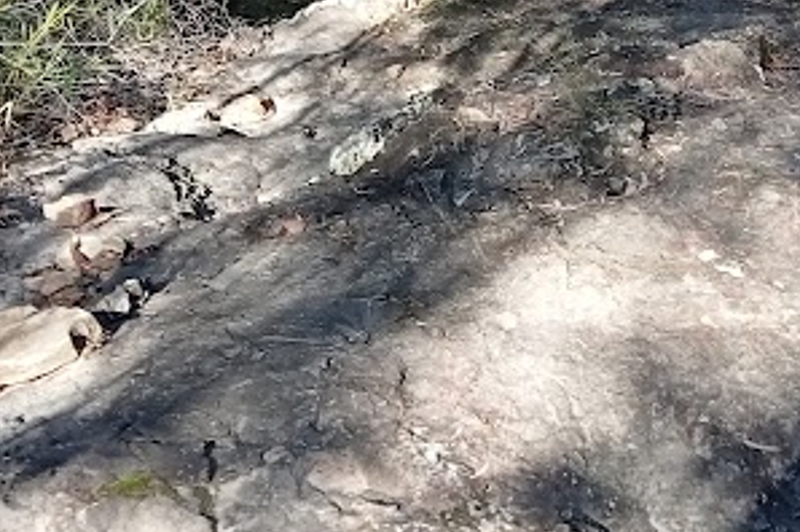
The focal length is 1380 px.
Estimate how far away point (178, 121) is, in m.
5.227
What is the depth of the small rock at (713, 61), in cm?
463.3
